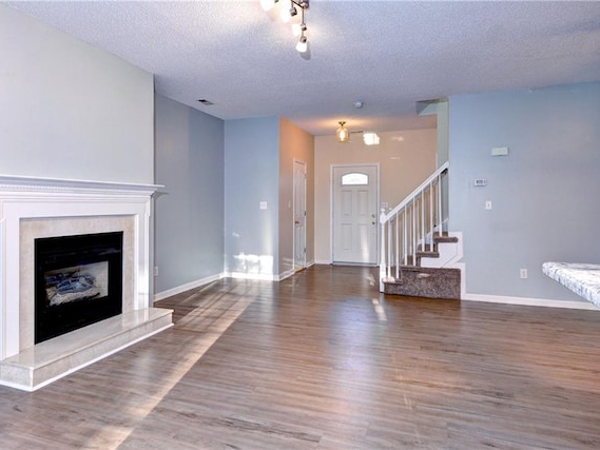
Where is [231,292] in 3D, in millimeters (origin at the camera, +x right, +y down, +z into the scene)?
(-913, 898, 5105)

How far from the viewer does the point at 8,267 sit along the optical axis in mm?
2520

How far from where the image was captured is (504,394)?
7.71 ft

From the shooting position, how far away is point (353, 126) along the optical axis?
6.71 meters

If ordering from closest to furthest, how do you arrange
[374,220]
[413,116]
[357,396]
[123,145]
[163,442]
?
[163,442] < [357,396] < [123,145] < [413,116] < [374,220]

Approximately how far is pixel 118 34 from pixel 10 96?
0.93m

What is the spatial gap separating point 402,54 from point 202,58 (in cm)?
181

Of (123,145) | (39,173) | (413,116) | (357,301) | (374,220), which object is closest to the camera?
(39,173)

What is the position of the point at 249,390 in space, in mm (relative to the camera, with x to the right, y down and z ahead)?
(-315, 1029, 2387)

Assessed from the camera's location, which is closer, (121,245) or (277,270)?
(121,245)

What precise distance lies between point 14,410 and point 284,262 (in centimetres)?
434

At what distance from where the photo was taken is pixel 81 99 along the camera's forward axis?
3.09 metres

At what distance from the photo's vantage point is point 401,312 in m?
4.20

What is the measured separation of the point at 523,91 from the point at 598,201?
4.93 feet

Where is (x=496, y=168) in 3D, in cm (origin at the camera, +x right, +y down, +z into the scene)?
(237, -69, 469)

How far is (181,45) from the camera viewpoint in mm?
3236

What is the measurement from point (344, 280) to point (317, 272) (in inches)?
34.5

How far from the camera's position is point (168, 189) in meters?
4.82

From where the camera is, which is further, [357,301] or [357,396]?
[357,301]

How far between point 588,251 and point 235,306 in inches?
159

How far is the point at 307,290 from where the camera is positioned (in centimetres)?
532

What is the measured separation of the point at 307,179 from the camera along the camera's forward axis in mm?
7410

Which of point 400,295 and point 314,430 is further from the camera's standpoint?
point 400,295
